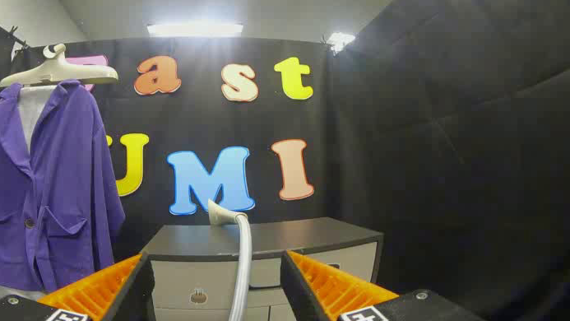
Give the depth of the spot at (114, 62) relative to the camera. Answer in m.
Maybe 1.065 m.
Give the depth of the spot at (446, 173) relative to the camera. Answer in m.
Maybe 0.712 m.
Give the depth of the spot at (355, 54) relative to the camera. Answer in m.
Maybe 1.097 m.
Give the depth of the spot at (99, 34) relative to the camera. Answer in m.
Maybe 2.631 m.
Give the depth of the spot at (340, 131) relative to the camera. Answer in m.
Maybe 1.142 m.
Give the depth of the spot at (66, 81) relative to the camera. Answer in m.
Maybe 0.461 m.
